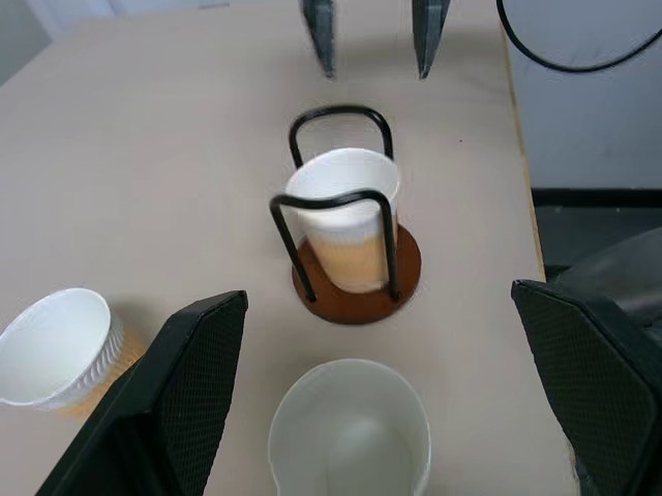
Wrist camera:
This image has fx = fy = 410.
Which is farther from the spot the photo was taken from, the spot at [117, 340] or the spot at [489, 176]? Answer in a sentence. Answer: The spot at [489, 176] is further.
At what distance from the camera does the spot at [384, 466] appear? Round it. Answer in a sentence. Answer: I'd estimate 24 centimeters.
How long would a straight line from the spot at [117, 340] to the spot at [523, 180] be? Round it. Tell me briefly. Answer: About 33 centimeters, straight-line.
